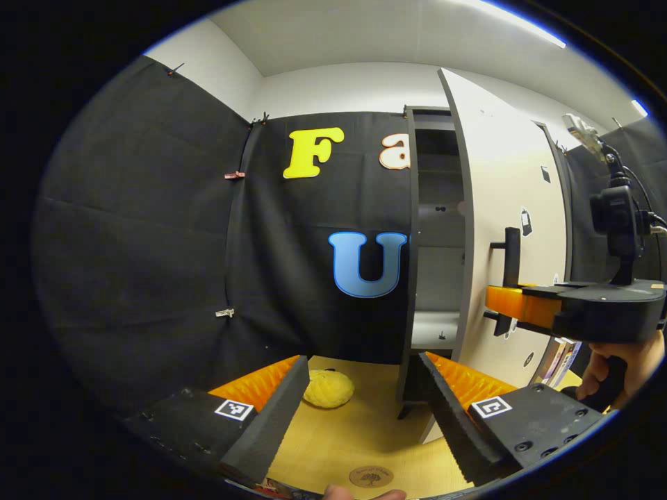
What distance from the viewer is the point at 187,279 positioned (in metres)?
0.749

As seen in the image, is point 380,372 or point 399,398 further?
point 380,372

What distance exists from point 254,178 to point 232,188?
4.98 inches

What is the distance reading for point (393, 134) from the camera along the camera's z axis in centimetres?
92.4

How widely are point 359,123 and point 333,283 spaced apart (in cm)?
90.1

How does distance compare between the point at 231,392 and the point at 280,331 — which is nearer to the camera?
the point at 231,392

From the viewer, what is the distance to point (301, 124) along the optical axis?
3.329ft

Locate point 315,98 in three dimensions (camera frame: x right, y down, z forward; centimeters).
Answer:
(-13.9, -102.6, 104.4)

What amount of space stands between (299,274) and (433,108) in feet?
2.870

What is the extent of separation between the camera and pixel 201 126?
72.8 cm

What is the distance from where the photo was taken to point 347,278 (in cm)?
93.8

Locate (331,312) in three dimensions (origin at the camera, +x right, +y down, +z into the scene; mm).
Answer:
(-15, 314, 945)

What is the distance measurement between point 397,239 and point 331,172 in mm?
457

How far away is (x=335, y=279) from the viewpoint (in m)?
0.946

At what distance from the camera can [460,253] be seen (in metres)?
0.662

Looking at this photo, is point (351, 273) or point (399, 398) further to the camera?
point (351, 273)

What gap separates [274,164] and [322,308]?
32.43 inches

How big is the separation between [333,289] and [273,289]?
0.288 m

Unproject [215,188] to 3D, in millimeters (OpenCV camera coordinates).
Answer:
(-553, -319, 895)

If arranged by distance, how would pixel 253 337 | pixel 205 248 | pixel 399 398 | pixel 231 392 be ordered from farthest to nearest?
1. pixel 253 337
2. pixel 205 248
3. pixel 399 398
4. pixel 231 392

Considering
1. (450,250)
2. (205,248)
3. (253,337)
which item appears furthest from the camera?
(253,337)

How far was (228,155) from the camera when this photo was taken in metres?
0.946

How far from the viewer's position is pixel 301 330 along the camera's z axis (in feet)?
3.179
